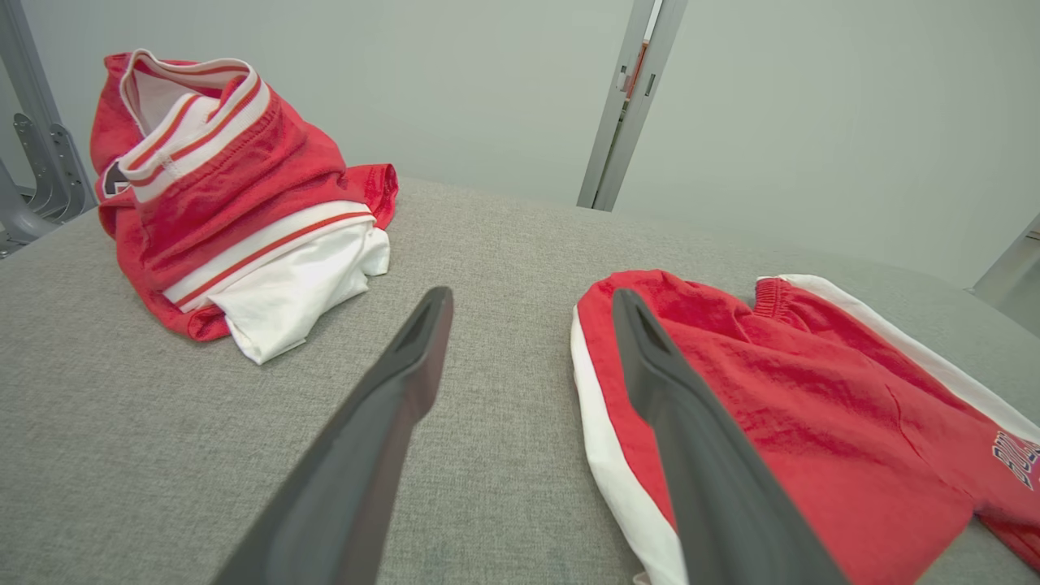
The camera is 7 in above the table.
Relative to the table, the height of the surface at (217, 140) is 4 in.
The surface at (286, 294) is 1 in above the table.
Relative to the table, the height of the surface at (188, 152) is 3 in.
